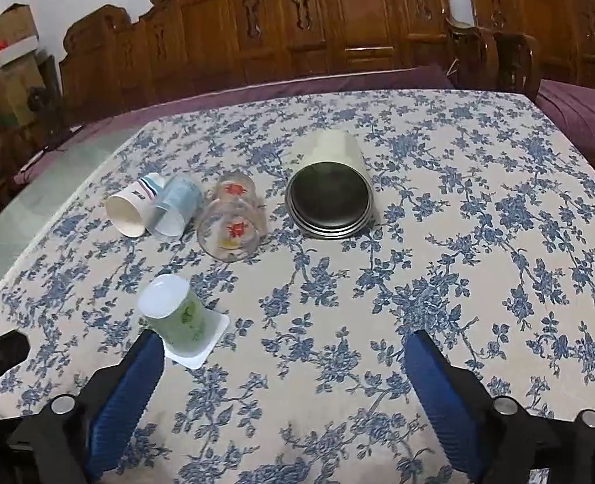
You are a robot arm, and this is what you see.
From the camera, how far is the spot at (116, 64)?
Around 145.3 cm
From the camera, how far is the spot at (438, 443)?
Around 19.2 cm
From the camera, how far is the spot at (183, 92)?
Around 145.6 cm
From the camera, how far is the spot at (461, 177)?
Around 41.1 cm
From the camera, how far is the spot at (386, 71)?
Around 119.0 cm
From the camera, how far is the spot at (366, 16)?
Around 112.0 cm
